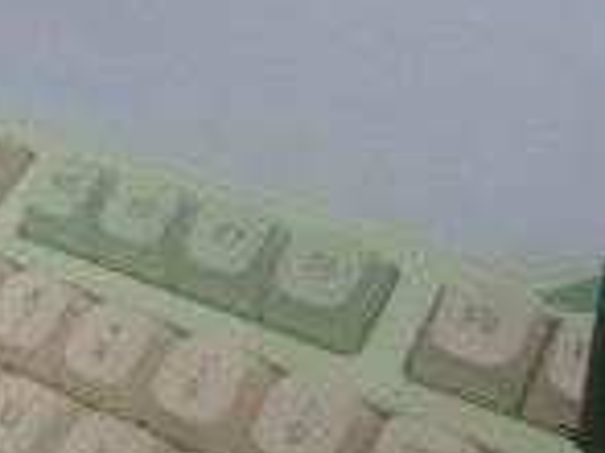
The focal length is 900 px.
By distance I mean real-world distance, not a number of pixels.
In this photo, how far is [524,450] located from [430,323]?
25 mm

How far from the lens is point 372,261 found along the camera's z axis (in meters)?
0.155

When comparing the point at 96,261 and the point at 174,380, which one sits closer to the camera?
the point at 174,380

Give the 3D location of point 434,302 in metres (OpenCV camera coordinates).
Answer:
(0.023, 0.014, 0.159)

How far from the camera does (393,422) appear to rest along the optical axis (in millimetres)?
137

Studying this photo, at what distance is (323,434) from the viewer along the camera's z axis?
0.137 metres

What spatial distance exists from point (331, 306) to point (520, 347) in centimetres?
3.1

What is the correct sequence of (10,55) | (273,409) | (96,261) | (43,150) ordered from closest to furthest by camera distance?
(273,409) < (96,261) < (43,150) < (10,55)

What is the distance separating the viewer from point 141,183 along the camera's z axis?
6.77 inches

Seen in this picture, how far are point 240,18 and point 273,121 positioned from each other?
47mm

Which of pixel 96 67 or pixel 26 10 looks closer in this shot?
pixel 96 67

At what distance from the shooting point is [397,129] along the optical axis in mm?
233

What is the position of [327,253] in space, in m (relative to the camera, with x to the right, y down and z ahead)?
(0.004, 0.005, 0.156)

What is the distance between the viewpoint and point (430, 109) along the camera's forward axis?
23.8 cm

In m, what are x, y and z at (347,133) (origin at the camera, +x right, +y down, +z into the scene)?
(0.011, -0.023, 0.234)

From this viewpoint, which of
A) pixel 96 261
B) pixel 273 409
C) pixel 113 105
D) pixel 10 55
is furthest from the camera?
pixel 10 55

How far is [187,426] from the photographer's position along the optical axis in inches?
5.62

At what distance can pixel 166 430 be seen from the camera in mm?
145

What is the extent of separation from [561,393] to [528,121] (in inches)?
4.23

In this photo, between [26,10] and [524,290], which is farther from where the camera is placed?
[26,10]

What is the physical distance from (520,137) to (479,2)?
2.18 inches

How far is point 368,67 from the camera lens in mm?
251
